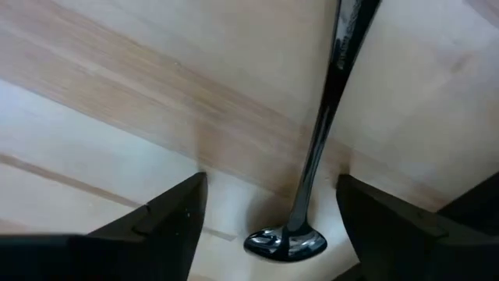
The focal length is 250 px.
how far sideways is the metal spoon from the tool tip
Tell me briefly.
Answer:
8 mm right, approximately.
What's the vertical misalignment between the gripper heading and the metal spoon, seen in the wrist cam? Answer in a sentence.
Answer:
Shift 31 mm down to line up.
